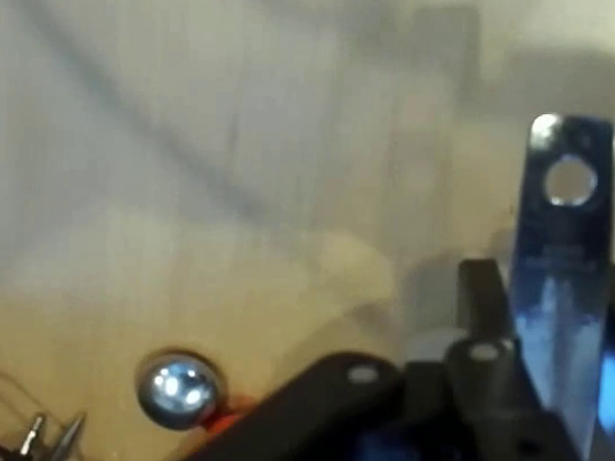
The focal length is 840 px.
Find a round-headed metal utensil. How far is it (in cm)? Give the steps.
Pixel: (180, 388)
Endpoints: (154, 356), (203, 422)
Apparent span = √((203 - 154)² + (422 - 356)²) = 82 px
Real span ≈ 2.2 cm
Distance = focal length × real span / apparent span = 840 × 2.2 / 82 = 22.5 cm
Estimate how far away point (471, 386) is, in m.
0.117
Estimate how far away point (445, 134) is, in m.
0.189
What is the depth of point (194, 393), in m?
0.218
